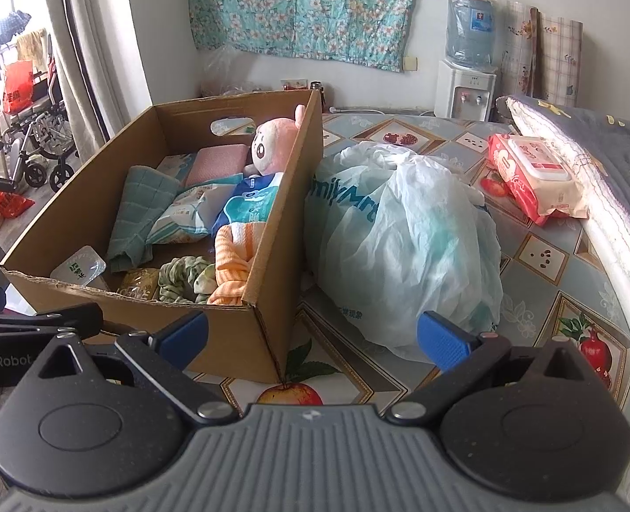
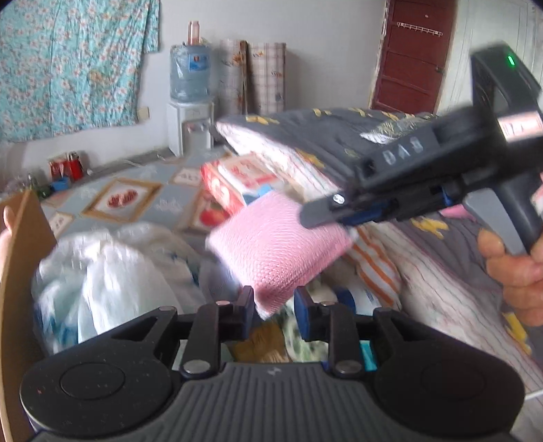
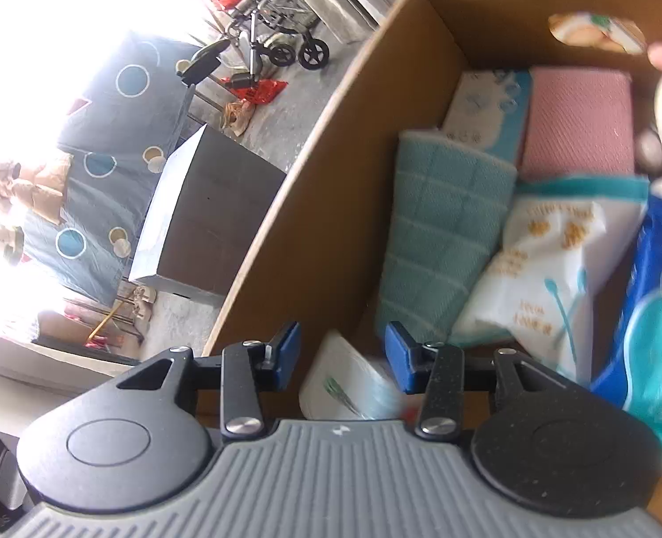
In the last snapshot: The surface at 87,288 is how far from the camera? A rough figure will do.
It's 1823 mm away.
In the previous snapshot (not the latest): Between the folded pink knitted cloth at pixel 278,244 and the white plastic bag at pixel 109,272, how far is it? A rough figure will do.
Straight line: 131 mm.
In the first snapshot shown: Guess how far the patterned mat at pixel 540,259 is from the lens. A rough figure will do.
The depth is 355 mm.
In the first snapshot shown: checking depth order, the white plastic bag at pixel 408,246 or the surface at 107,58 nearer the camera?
Pretty sure it's the white plastic bag at pixel 408,246.
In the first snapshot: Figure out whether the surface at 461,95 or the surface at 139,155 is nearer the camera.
The surface at 139,155 is nearer the lens.
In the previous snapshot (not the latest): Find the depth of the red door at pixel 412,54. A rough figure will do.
It's about 1925 mm away.
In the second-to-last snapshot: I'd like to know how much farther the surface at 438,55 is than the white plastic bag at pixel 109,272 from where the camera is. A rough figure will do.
The surface at 438,55 is 1550 mm farther back.
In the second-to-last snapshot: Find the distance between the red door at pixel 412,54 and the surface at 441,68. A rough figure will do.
Around 342 mm, point to point.
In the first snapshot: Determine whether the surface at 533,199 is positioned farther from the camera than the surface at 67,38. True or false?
False
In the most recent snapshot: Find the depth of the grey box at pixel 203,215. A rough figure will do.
The grey box at pixel 203,215 sits about 1034 mm away.
